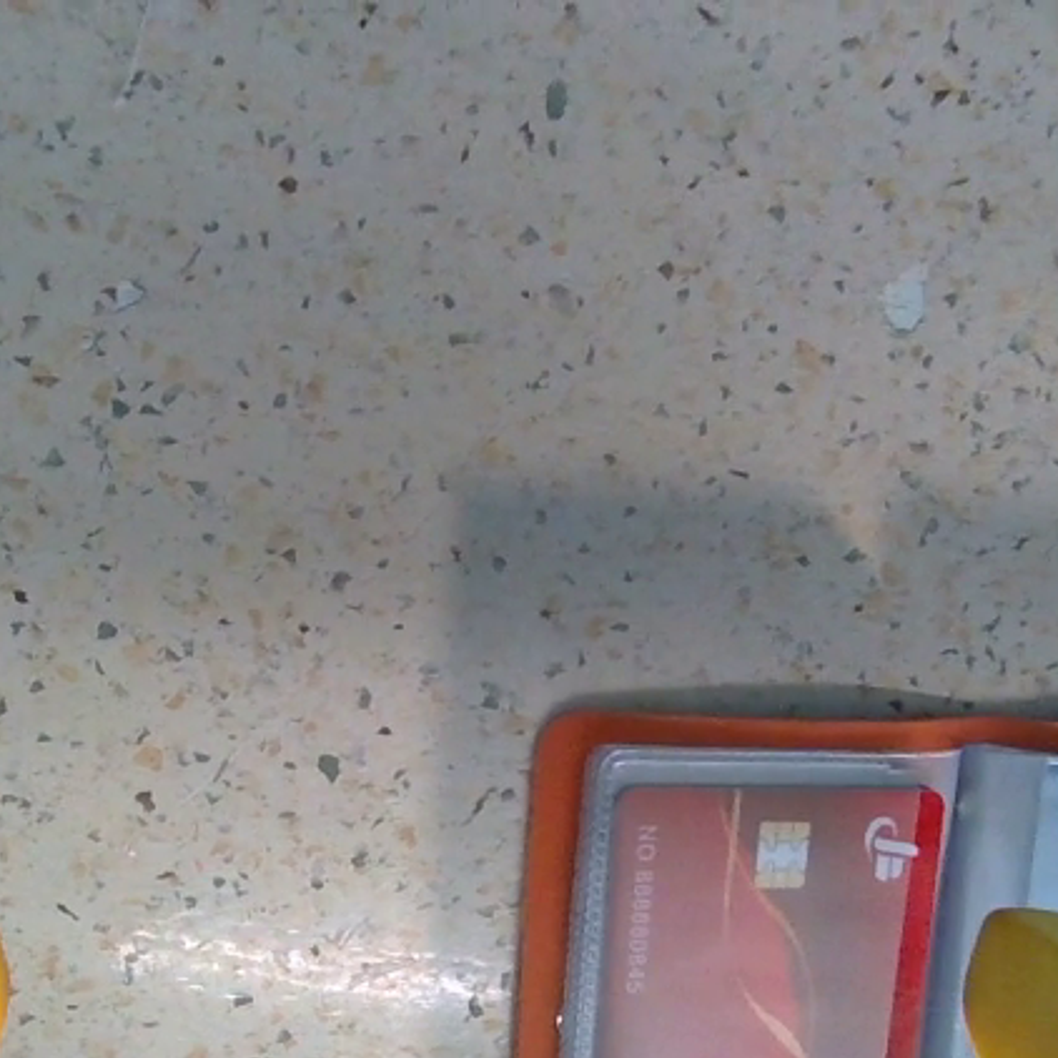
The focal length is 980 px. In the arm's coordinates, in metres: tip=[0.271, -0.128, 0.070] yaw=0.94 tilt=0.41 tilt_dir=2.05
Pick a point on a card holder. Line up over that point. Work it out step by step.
Card holder: at (545, 1004)
Where the gripper would land: (411, 777)
Error right in the image ≈ 0.021 m
Error up in the image ≈ -0.038 m
Image right, in the arm's axes = (cos(yaw), sin(yaw)) = (cos(0.94), sin(0.94)) = (0.590, 0.808)
Image up, in the arm's axes = (-sin(yaw), cos(yaw)) = (-0.808, 0.590)
Move = error right × image right + error up × image up = 0.021 × (0.590, 0.808) + (-0.038) × (-0.808, 0.590) = (0.043, -0.005) m
Goal = tip + move = (0.271, -0.128) + (0.043, -0.005) = (0.314, -0.133) m
Distance to move = √(0.043² + (-0.005)²) = 0.043 m
Lined up before the move (within 0.02 m)? 0.043 ≥ 0.02, so no
